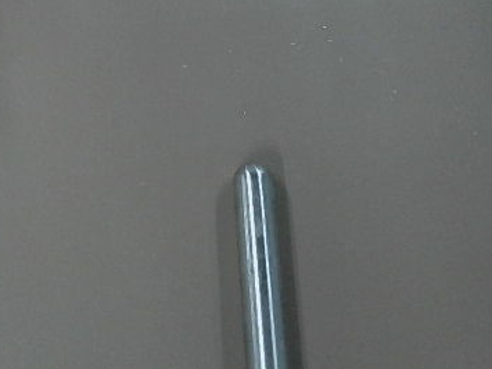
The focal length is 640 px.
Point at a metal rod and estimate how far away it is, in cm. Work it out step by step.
Position in the image: (255, 190)
Edge pixels: (242, 294), (281, 291)
Size in the image = √((281 - 242)² + (294 - 291)²) = 39 px
Physical size ≈ 2.2 cm
Depth = focal length · physical size / size in the image = 640 · 2.2 / 39 = 36.1 cm
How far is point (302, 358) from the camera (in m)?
0.38
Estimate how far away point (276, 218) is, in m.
0.39
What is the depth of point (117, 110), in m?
0.40
